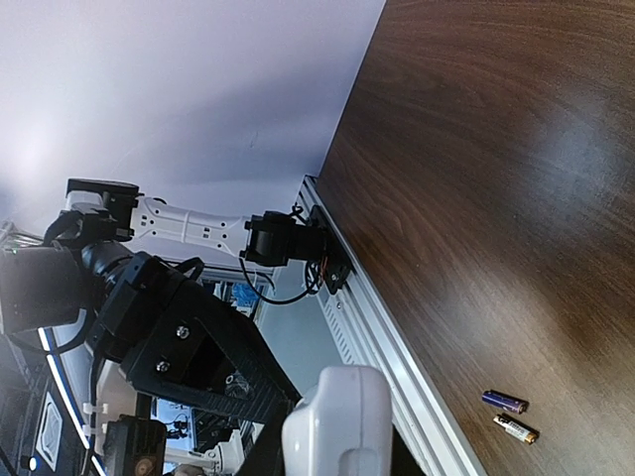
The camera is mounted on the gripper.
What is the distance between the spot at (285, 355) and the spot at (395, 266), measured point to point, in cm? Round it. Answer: Roughly 42 cm
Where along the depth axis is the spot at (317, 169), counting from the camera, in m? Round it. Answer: Roughly 0.74 m
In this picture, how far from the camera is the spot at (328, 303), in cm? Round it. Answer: Roughly 57 cm
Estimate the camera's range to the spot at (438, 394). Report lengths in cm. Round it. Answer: Roughly 32 cm
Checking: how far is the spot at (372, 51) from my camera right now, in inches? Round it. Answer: Roughly 22 in
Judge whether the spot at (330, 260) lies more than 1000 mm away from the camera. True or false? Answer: False
